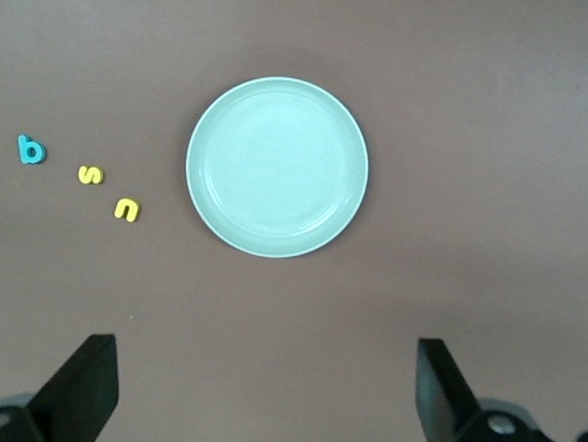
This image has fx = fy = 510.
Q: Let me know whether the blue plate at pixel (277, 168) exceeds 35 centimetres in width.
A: No
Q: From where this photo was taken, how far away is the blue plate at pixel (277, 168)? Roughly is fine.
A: 58 centimetres
